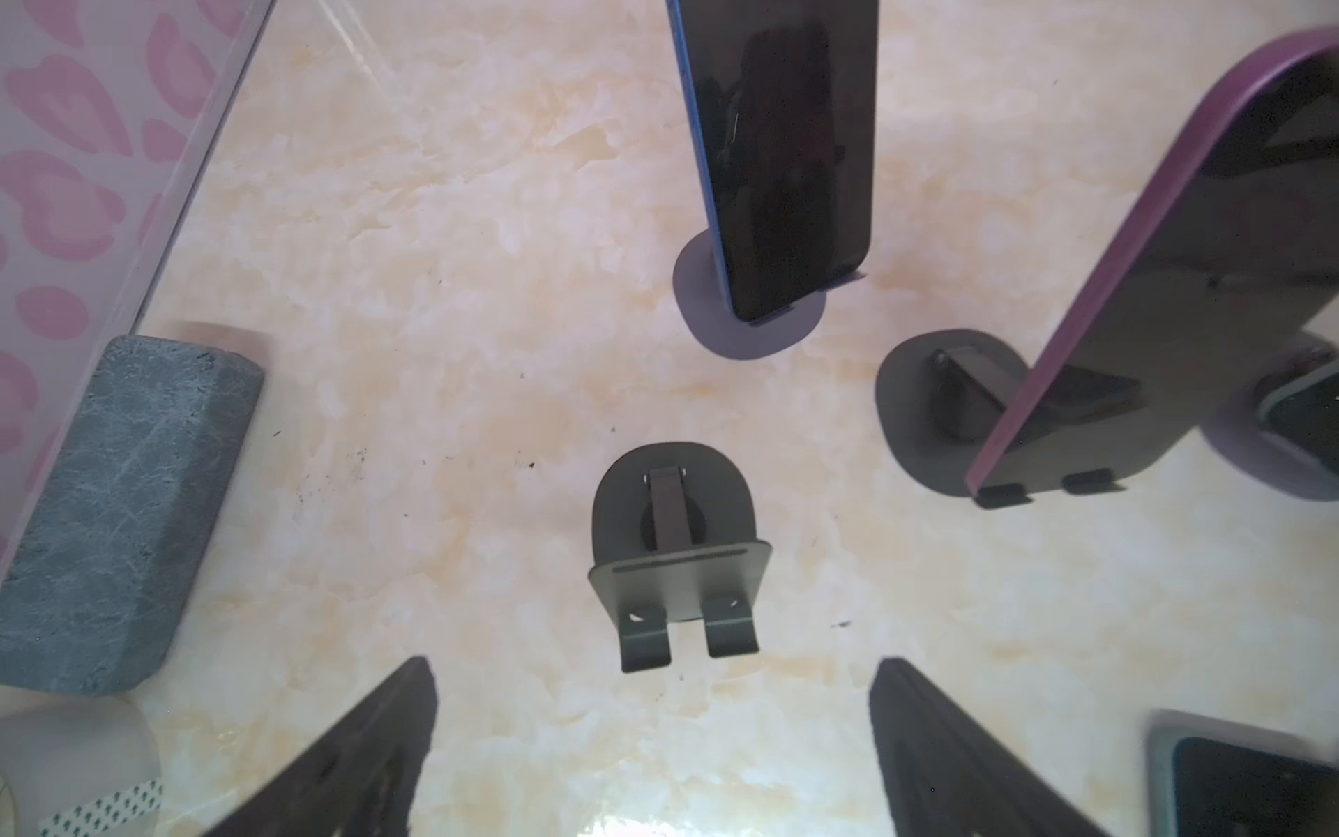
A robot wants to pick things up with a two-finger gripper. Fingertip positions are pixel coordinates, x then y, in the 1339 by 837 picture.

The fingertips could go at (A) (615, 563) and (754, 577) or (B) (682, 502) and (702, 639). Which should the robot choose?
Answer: B

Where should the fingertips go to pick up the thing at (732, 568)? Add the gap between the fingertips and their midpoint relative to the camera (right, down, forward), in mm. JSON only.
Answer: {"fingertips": [[671, 518], [686, 626]], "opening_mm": 35, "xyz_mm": [10, 51, 168]}

